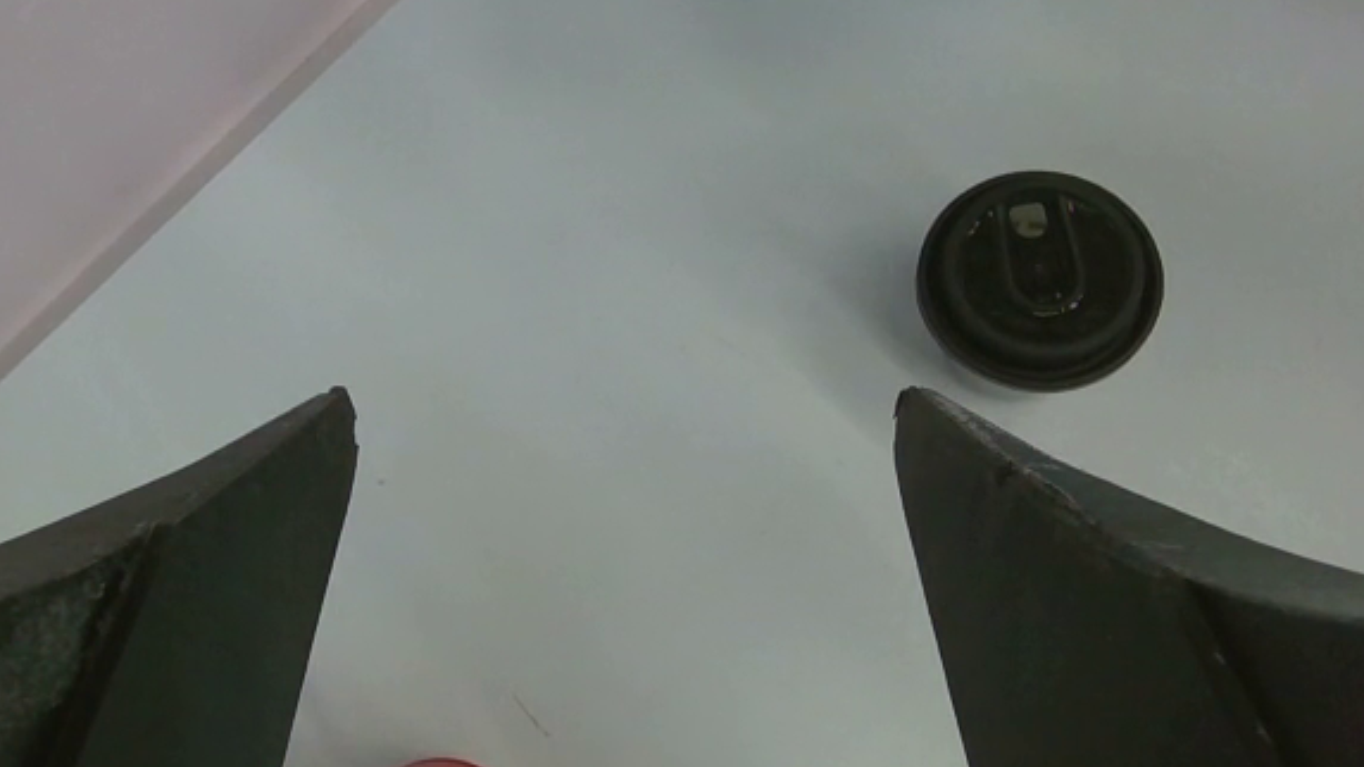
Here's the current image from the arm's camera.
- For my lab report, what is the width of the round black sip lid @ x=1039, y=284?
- Roughly 89 millimetres
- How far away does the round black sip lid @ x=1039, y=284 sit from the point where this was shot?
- Roughly 354 millimetres
